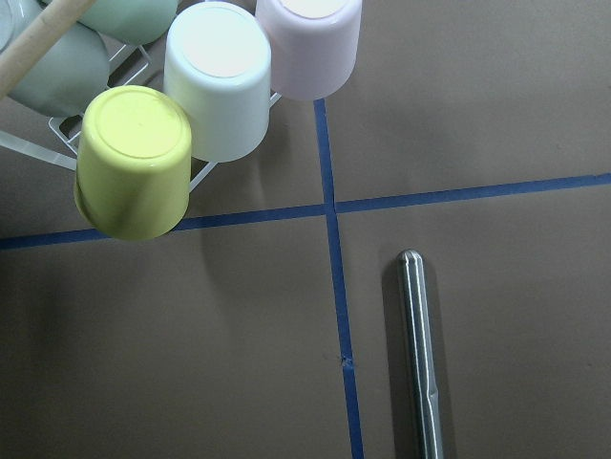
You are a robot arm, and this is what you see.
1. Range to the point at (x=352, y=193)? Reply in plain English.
The estimated depth of the point at (x=352, y=193) from the camera is 390 mm.
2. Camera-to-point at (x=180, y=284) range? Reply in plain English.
The point at (x=180, y=284) is at a depth of 388 mm.
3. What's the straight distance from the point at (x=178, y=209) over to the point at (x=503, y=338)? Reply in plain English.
The point at (x=178, y=209) and the point at (x=503, y=338) are 289 mm apart.
